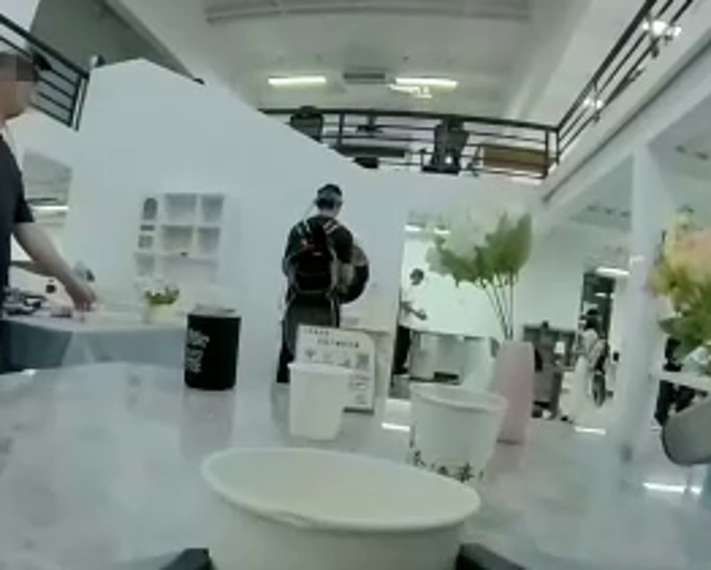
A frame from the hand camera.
Operator: Of the spot at (175, 221) and the spot at (497, 221), which is a longer way from the camera?
Robot: spot at (175, 221)
Operator: What's the straight distance from the spot at (147, 443) over to the spot at (142, 180) in m?
Robot: 4.29
Operator: How far does the camera sit from the spot at (128, 23) in m?
Robot: 4.84
Operator: which is deeper the spot at (147, 443) or the spot at (432, 126)
Robot: spot at (432, 126)
Operator: which of the spot at (142, 180) and the spot at (147, 492) does the camera see from farther away
Robot: spot at (142, 180)
